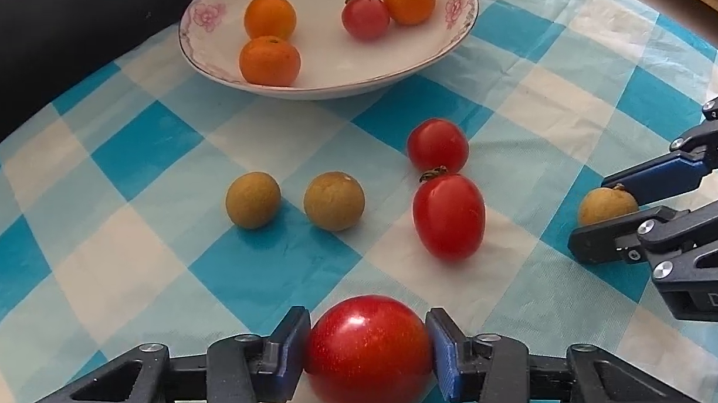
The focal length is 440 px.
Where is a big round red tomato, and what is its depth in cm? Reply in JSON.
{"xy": [369, 355], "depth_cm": 11.9}
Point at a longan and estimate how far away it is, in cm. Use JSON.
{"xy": [607, 206], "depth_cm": 16.8}
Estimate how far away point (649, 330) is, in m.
0.161
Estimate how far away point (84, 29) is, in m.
0.245
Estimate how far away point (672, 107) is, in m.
0.229
